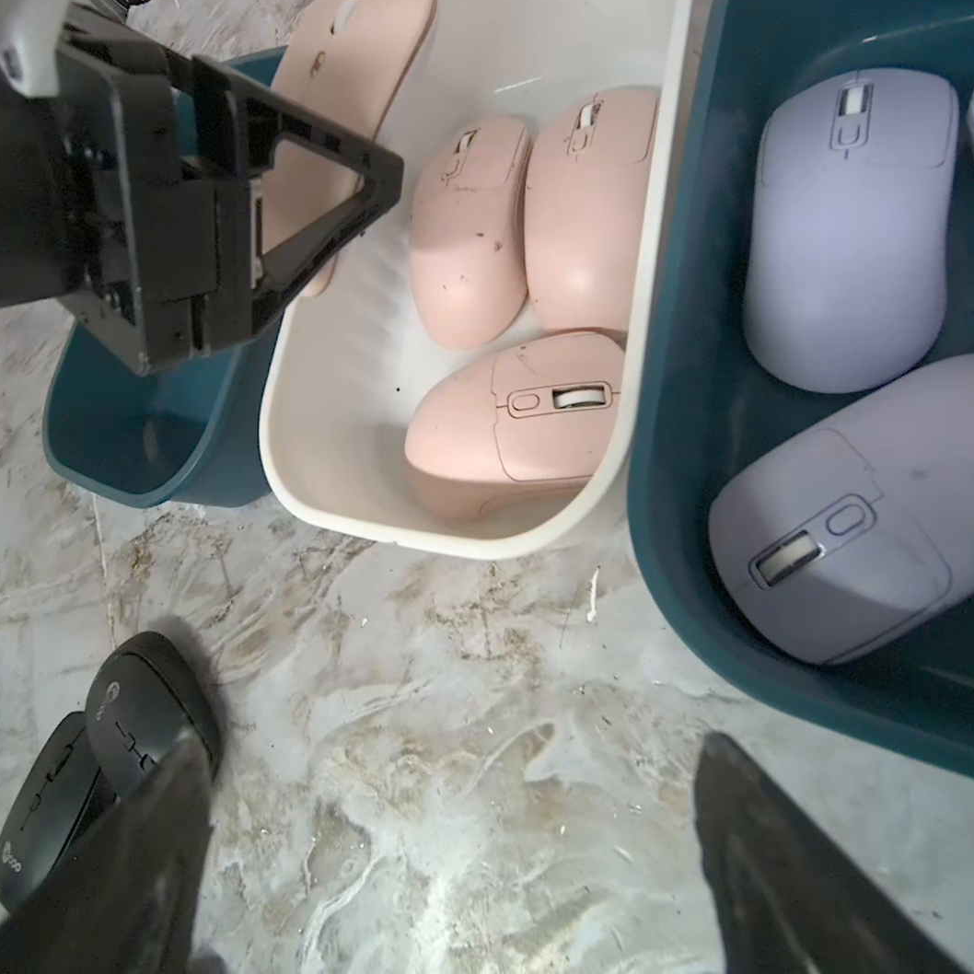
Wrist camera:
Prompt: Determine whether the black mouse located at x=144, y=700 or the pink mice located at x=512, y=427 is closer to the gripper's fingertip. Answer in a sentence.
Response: Between the black mouse located at x=144, y=700 and the pink mice located at x=512, y=427, the closer to the fingers is the pink mice.

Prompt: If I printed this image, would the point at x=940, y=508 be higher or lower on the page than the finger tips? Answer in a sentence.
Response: The point at x=940, y=508 is higher in the image.

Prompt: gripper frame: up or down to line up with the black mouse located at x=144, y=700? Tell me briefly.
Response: The gripper should go down.

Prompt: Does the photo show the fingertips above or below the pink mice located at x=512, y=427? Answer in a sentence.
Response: In the photo, the fingertips are below the pink mice located at x=512, y=427.

